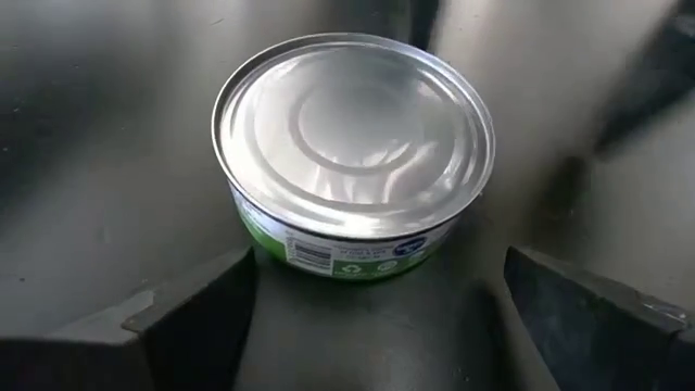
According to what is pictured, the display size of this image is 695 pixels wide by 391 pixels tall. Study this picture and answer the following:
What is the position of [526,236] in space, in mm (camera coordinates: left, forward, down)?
(-64, 128, 14)

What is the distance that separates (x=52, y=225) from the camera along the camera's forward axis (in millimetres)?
113

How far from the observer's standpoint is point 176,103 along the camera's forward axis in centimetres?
14.8

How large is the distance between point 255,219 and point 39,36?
0.523ft

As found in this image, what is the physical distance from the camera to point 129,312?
0.06m

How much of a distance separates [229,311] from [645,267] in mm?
142

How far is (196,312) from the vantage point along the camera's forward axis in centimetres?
7.2

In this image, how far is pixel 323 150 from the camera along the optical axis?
0.10 metres

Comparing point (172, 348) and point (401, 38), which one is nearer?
point (172, 348)

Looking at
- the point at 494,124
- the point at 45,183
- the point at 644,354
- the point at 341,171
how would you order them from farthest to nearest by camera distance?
the point at 494,124, the point at 45,183, the point at 341,171, the point at 644,354

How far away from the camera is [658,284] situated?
0.402ft

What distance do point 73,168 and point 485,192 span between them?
0.15 meters

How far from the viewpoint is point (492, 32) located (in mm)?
204

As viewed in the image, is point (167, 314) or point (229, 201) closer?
point (167, 314)

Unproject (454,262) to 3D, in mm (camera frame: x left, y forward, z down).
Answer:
(-35, 120, 22)

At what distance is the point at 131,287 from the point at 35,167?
0.207 ft

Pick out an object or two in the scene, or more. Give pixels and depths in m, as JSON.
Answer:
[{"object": "silver lid", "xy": [353, 135], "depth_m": 0.101}]

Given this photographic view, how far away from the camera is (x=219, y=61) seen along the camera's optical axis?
0.17 metres
